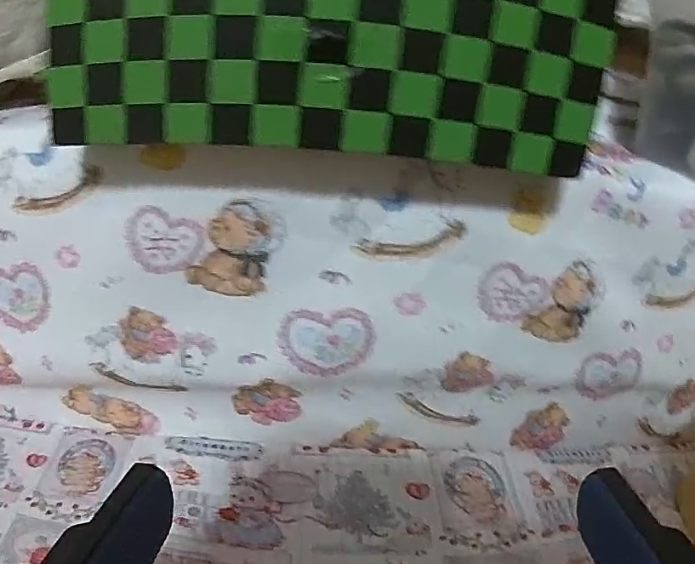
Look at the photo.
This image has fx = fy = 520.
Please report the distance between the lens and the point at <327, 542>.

approximately 18.4 centimetres

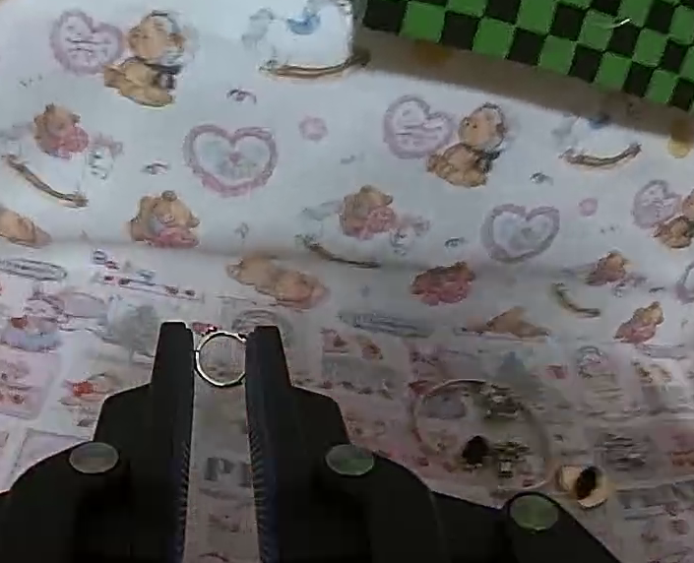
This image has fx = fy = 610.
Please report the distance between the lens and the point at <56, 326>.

approximately 23.5 centimetres

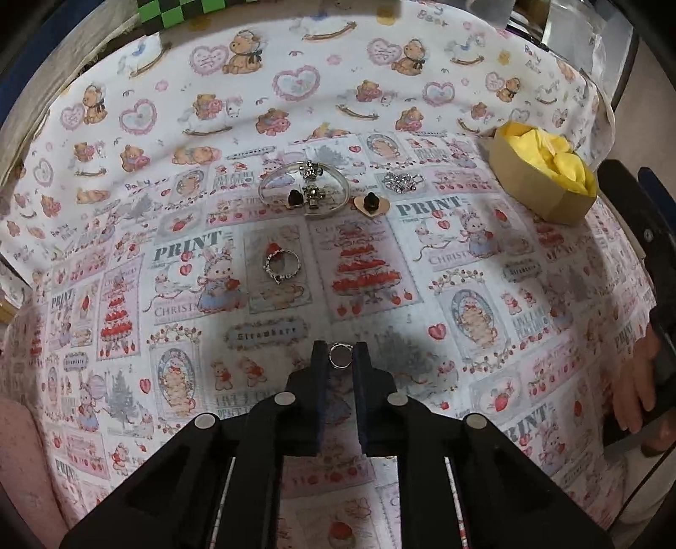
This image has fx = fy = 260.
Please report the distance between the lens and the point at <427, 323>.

approximately 13.7 centimetres

